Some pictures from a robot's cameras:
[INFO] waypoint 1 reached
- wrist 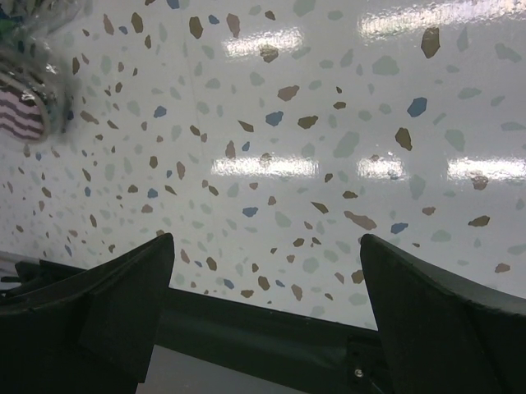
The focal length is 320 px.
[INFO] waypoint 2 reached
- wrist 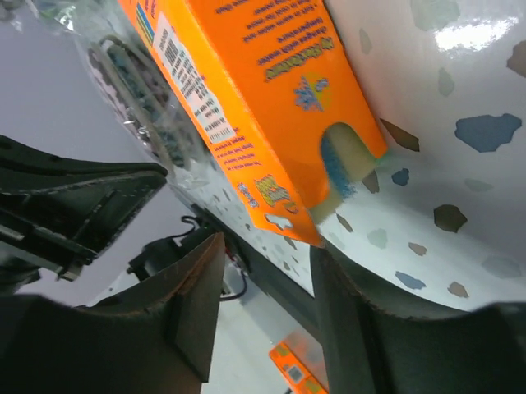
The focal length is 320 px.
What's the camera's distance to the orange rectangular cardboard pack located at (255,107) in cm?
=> 10.4 cm
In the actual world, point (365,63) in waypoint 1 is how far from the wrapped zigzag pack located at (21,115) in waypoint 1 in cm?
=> 36.7 cm
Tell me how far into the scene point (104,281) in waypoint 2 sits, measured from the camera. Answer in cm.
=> 77.2 cm
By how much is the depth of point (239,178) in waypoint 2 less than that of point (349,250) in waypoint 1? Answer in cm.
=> 16.2 cm
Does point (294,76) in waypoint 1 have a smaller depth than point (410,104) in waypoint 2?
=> No
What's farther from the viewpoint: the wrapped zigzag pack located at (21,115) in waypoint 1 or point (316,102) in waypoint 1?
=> The wrapped zigzag pack located at (21,115) in waypoint 1
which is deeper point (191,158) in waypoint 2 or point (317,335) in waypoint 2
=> Point (317,335) in waypoint 2
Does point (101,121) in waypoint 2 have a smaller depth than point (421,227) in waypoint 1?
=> No
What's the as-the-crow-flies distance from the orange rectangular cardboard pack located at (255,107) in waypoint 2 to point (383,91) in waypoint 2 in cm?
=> 4.9 cm
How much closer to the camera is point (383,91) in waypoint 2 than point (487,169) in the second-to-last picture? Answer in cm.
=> 12.7 cm
